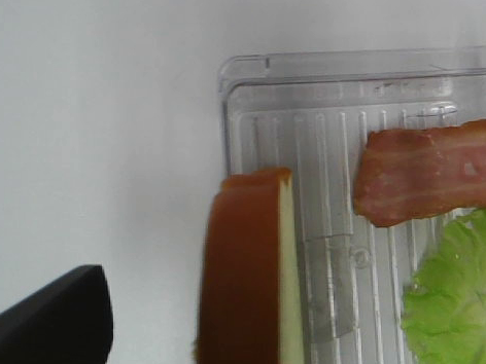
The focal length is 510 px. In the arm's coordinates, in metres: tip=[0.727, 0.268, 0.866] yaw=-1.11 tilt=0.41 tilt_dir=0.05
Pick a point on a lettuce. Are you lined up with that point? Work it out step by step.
Lettuce: at (462, 299)
Where the gripper would land: (263, 230)
Error right in the image ≈ 0.097 m
Error up in the image ≈ -0.032 m
Image right, in the arm's axes = (cos(yaw), sin(yaw)) = (cos(-1.11), sin(-1.11)) = (0.445, -0.896)
Image up, in the arm's axes = (-sin(yaw), cos(yaw)) = (0.896, 0.445)
Move = error right × image right + error up × image up = 0.097 × (0.445, -0.896) + (-0.032) × (0.896, 0.445) = (0.014, -0.101) m
Target = tip + move = (0.727, 0.268) + (0.014, -0.101) = (0.741, 0.167) m
Length of the move = √(0.014² + (-0.101)²) = 0.102 m
Lined up (within 0.02 m)? 0.102 ≥ 0.02, so no
